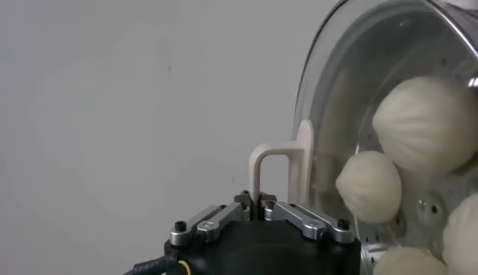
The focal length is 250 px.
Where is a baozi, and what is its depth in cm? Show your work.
Position in the image: (367, 182)
Endpoints: (354, 155), (387, 220)
Apparent span = sqrt((387 - 354)**2 + (220 - 155)**2) = 73 px
Actual span ~ 7.6 cm
Distance = focal length * actual span / apparent span = 250 * 7.6 / 73 = 26.0 cm
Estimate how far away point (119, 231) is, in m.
0.575
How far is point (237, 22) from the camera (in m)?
0.495
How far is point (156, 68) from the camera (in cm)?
51.5
